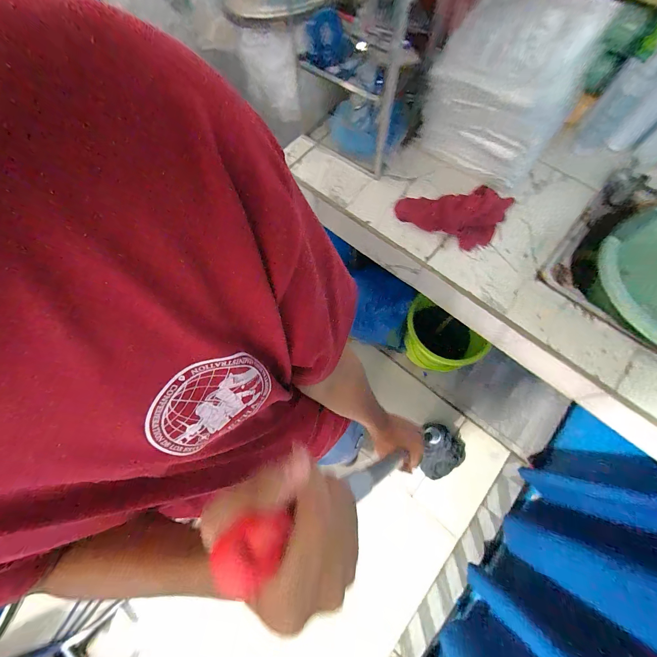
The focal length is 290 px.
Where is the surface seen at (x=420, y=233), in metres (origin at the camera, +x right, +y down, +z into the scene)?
(0.196, -0.202, 0.622)

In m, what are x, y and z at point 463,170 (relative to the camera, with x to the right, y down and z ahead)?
(0.302, -0.353, 0.650)

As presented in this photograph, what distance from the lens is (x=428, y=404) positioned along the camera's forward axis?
1.286 metres

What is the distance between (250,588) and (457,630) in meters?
1.276

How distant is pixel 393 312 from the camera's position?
110.9cm

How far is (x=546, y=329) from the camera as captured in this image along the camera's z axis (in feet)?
1.819

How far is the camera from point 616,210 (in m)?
0.617

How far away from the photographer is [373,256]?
2.331 ft

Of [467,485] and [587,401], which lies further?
[467,485]

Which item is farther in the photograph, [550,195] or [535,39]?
[550,195]

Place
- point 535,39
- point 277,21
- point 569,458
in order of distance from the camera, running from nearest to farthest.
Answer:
point 535,39 → point 277,21 → point 569,458

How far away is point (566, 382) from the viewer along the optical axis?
1.866 feet

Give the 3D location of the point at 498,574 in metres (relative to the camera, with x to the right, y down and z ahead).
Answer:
(0.548, 0.791, 0.937)

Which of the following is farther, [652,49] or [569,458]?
[569,458]

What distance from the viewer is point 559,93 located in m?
0.494

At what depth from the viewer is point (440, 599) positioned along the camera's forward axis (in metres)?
1.044

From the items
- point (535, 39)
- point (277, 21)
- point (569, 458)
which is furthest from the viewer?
point (569, 458)

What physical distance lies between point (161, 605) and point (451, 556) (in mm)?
1138

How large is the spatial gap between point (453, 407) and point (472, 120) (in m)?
1.057

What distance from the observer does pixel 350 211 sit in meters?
0.652

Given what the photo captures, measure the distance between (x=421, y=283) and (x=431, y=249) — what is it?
7.8 cm

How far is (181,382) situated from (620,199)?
887 mm

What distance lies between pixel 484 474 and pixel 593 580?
43.1cm
